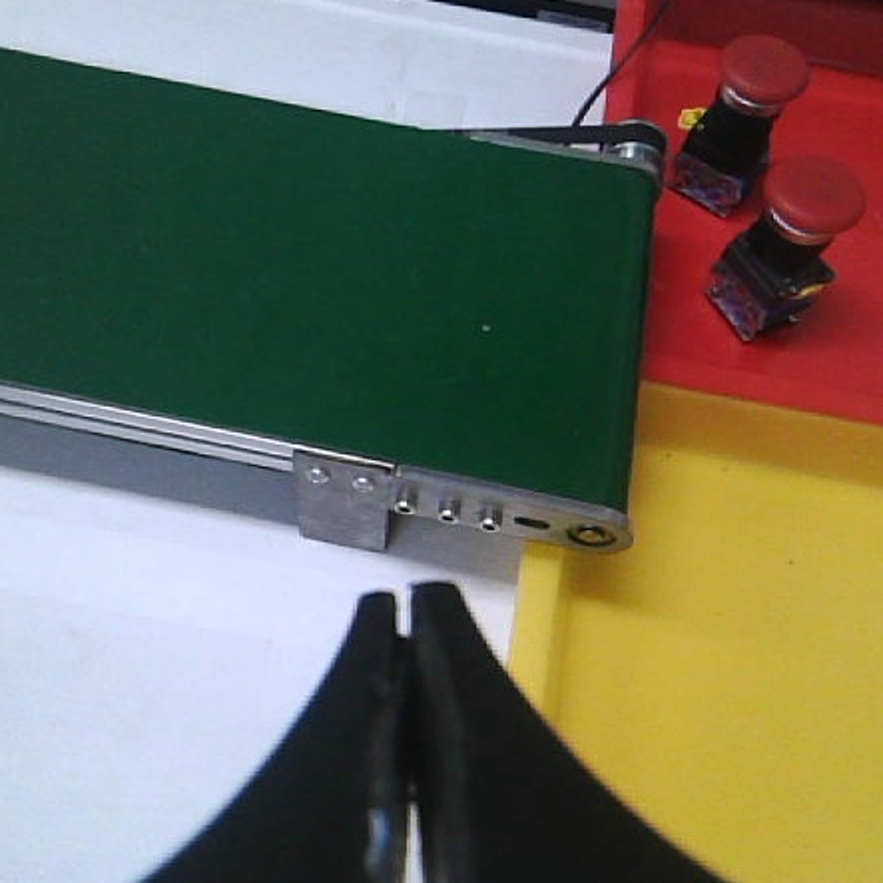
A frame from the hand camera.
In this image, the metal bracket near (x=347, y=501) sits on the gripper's left.
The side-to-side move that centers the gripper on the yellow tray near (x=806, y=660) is 144 mm to the right.
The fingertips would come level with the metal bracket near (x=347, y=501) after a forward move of 209 mm.
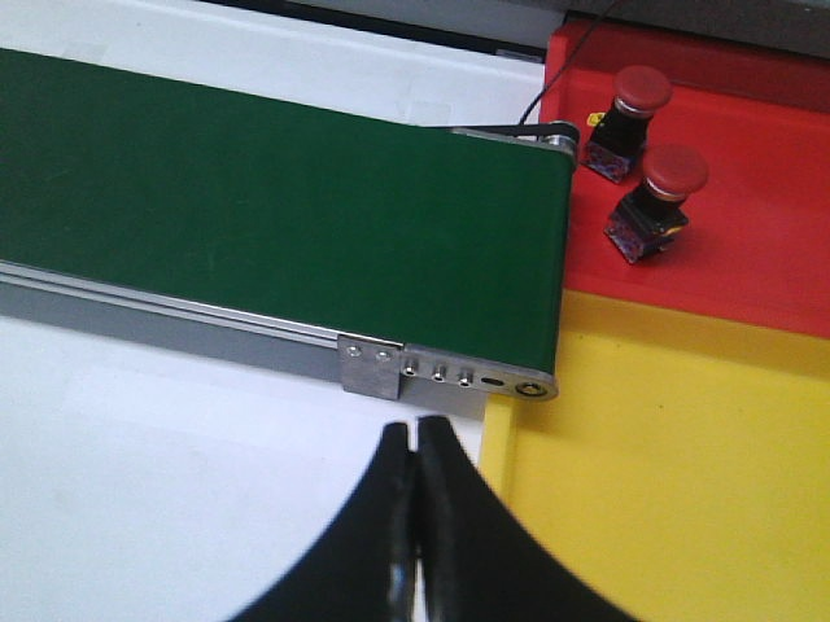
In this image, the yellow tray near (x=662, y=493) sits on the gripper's right.
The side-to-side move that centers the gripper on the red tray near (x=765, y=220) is 248 mm to the right.
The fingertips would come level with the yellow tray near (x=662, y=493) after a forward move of 198 mm.
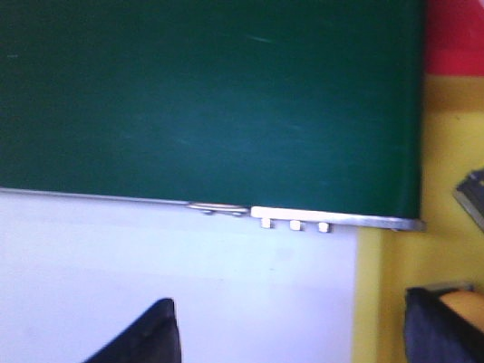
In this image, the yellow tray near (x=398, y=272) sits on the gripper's right.
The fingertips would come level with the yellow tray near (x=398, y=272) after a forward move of 141 mm.
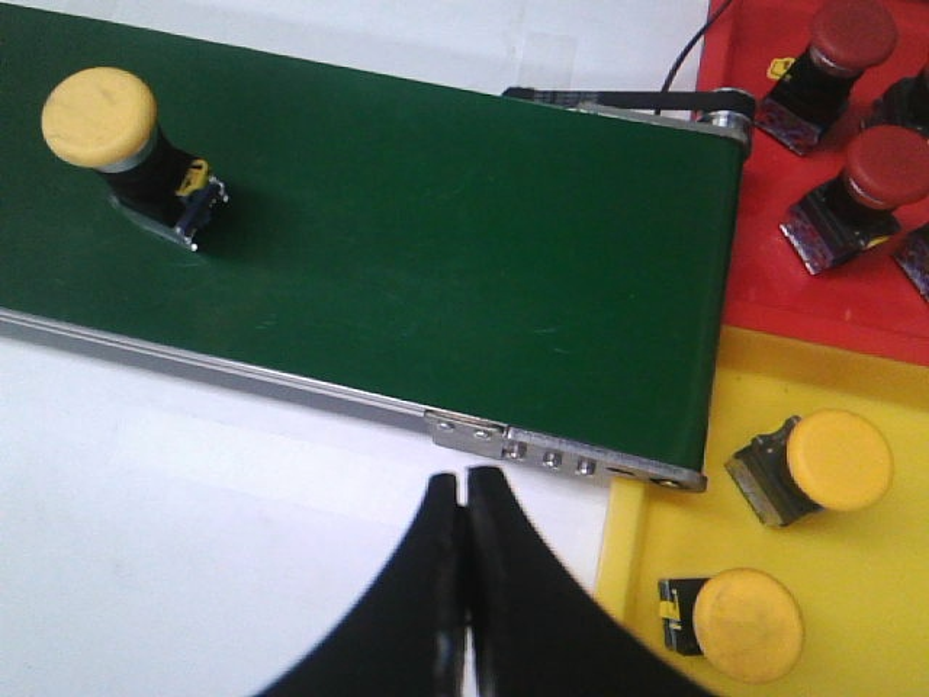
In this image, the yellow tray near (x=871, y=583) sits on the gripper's right.
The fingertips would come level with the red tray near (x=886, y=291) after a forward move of 253 mm.
